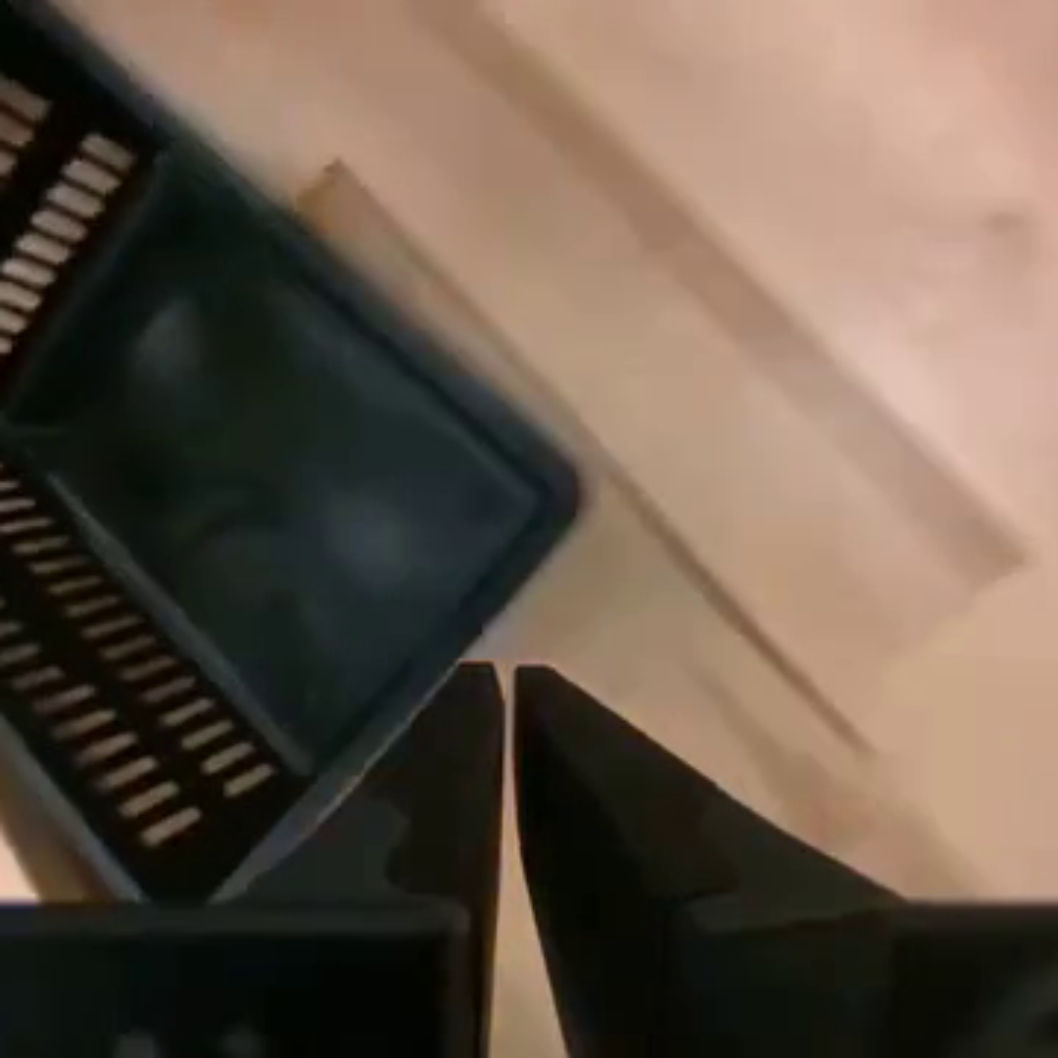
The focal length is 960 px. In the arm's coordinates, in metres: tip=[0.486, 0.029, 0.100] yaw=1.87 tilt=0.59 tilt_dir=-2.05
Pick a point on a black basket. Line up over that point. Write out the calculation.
Black basket: pixel (163, 501)
Going straight down, the gripper lands at: (661, 655)
Gap right in the image ≈ -0.115 m
Gap up in the image ≈ 0.034 m
Image right, in the arm's axes = (cos(yaw), sin(yaw)) = (cos(1.87), sin(1.87)) = (-0.295, 0.956)
Image up, in the arm's axes = (-sin(yaw), cos(yaw)) = (-0.956, -0.295)
Move = gap right × image right + gap up × image up = -0.115 × (-0.295, 0.956) + 0.034 × (-0.956, -0.295) = (0.001, -0.120) m
Target = tip + move = (0.486, 0.029) + (0.001, -0.120) = (0.487, -0.091) m
Length of the move = √(0.001² + (-0.120)²) = 0.120 m
Lined up before moving (within 0.02 m)? 0.120 ≥ 0.02, so no
